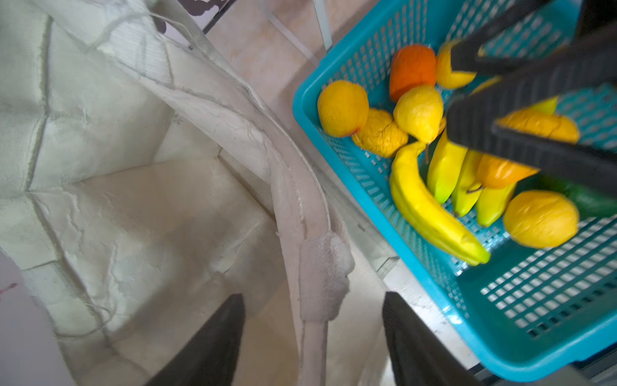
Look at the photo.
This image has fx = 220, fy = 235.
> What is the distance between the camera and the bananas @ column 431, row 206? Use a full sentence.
The distance from the camera to the bananas @ column 431, row 206 comes out to 254 millimetres.
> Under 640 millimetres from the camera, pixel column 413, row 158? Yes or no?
Yes.
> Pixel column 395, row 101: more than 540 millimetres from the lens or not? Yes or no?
No.
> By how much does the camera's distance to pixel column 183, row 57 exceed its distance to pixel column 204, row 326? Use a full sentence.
Subtracting the depth of pixel column 204, row 326 from that of pixel column 183, row 57 gives 52 millimetres.
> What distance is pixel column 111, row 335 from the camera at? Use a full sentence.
The camera is separated from pixel column 111, row 335 by 199 millimetres.
